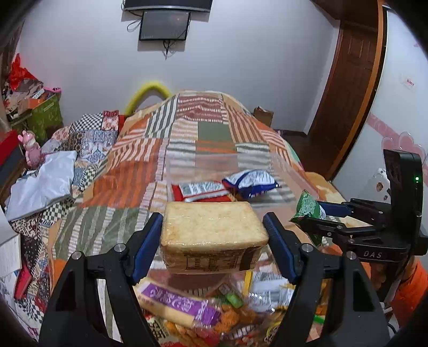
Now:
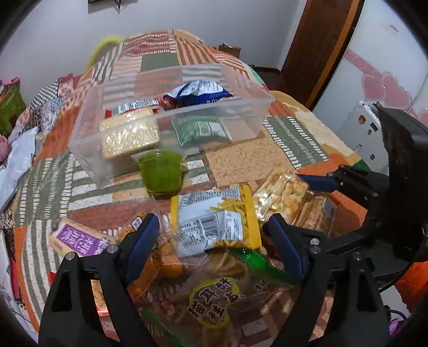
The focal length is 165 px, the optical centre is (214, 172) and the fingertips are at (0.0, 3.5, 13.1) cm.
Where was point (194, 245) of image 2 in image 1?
[261, 305]
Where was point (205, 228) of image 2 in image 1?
[271, 297]
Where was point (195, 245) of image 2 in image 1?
[262, 306]
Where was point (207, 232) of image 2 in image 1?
[272, 299]
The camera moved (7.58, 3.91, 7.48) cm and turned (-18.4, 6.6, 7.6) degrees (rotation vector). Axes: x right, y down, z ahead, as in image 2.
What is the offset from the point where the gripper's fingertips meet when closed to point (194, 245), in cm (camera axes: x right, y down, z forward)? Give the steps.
Same point in image 1: (261, 305)
Lens distortion: too large to triangulate
Estimated depth ~ 12.0 cm
Right of the camera ~ -1.6 cm
Down from the camera ~ 5.8 cm
From the fingertips = (right, down, depth) - fingertips = (-1.6, 5.8, 12.0) - (0.0, 3.5, 13.1) = (-1.6, 2.3, -1.1) cm
Would closing now pinch that exact spot? no
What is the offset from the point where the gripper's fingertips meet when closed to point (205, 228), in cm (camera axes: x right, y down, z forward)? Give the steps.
Same point in image 1: (271, 297)
Lens distortion: too large to triangulate
Estimated depth ~ 12.2 cm
Right of the camera ~ -0.7 cm
Down from the camera ~ 4.4 cm
From the fingertips = (right, down, depth) - fingertips = (-0.7, 4.4, 12.2) - (0.0, 3.5, 13.1) = (-0.7, 0.9, -0.9) cm
Would closing now pinch that exact spot? yes
